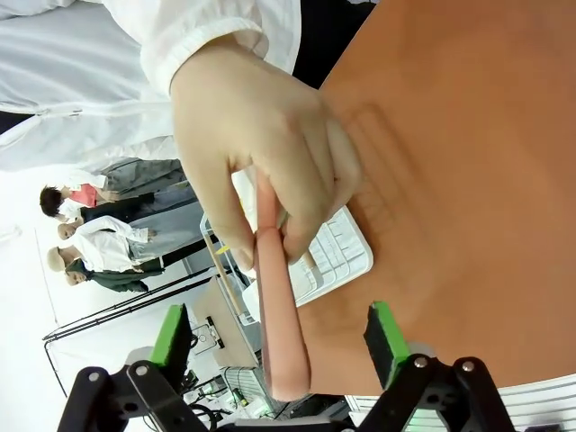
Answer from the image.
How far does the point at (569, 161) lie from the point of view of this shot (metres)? 0.258 m
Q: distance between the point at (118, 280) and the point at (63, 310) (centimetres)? 112.9 cm
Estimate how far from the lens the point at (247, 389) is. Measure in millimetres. 2034 mm
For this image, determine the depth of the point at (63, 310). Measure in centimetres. 322.2 cm
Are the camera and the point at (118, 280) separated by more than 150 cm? yes
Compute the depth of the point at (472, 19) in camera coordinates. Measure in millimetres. 299 mm
